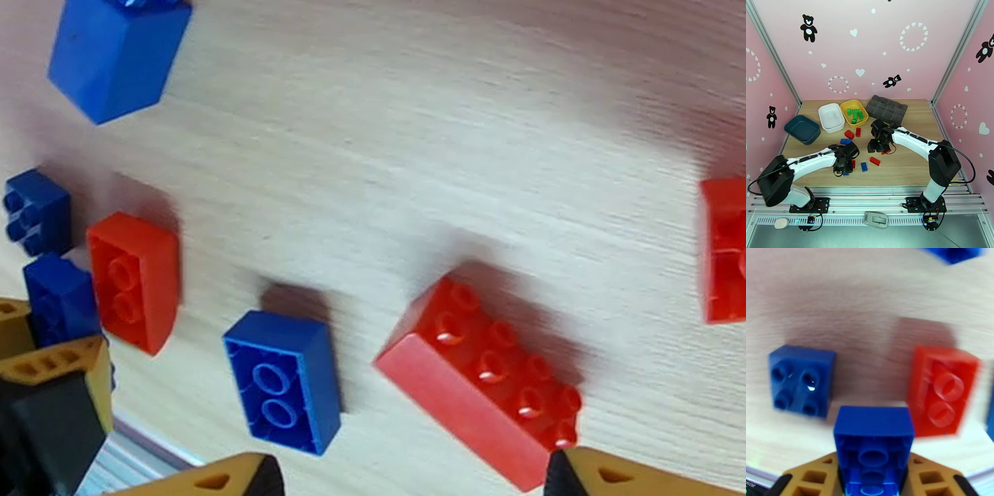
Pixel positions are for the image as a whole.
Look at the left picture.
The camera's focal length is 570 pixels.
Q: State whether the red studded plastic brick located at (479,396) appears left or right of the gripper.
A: Right.
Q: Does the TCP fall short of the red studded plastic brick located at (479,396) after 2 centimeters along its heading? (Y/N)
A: Y.
